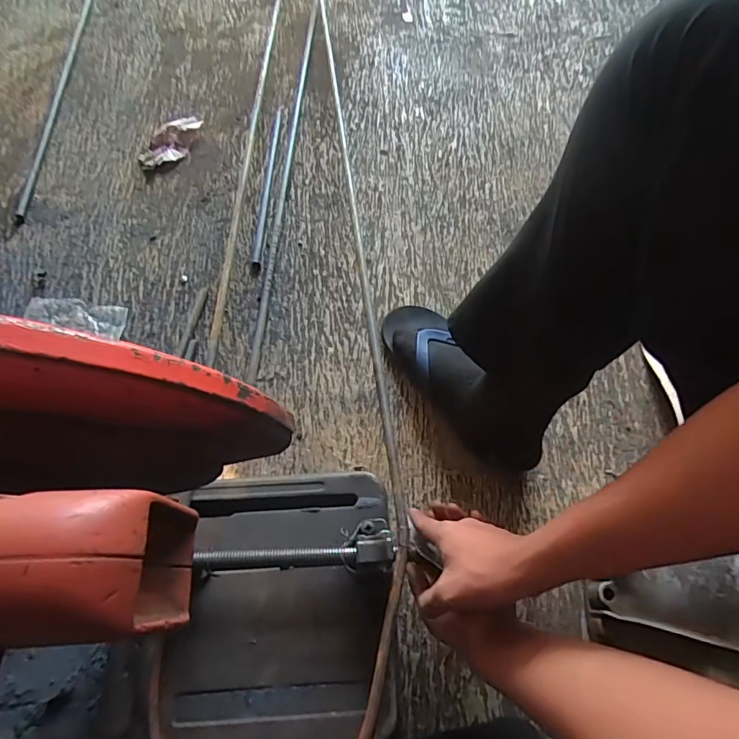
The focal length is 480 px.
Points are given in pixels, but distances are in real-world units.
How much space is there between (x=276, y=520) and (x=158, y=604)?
393 mm

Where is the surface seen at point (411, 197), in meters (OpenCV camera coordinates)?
(0.071, -0.291, 0.815)

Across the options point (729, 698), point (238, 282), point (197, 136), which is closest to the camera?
point (729, 698)

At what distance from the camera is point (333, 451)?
0.624m

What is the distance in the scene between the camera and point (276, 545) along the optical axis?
503 mm

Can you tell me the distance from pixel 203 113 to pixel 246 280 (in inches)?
14.81

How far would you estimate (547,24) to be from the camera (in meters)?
1.025

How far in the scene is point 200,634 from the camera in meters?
0.468

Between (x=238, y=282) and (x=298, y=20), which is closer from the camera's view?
(x=238, y=282)

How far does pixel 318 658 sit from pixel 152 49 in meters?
1.088

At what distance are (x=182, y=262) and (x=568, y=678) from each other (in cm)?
69.7

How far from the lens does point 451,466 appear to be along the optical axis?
0.615 meters

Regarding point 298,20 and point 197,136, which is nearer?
point 197,136

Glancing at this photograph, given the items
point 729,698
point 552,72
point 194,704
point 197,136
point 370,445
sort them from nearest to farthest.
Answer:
point 729,698 < point 194,704 < point 370,445 < point 197,136 < point 552,72

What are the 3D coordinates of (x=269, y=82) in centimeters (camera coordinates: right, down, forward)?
(-18.9, -54.5, 91.5)

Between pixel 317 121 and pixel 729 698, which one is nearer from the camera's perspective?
pixel 729 698

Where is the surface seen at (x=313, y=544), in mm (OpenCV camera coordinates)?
(-58, 184, 506)

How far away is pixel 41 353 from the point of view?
7.07 inches

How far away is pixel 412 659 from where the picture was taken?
523mm

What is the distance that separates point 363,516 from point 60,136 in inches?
32.98

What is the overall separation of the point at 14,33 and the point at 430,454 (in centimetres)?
115.5

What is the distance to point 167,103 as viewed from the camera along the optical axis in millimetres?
878

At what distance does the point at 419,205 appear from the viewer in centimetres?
80.6
